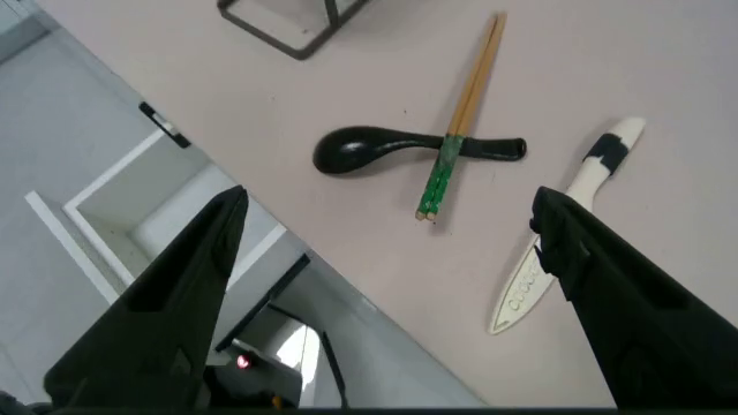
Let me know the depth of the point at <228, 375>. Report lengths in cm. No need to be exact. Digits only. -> 77
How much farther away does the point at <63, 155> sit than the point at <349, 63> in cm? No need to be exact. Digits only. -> 91
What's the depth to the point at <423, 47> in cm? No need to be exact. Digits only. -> 34
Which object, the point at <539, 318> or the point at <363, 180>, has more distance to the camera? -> point at <363, 180>
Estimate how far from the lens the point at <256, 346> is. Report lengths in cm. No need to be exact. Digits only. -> 80
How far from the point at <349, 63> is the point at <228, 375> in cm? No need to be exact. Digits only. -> 70
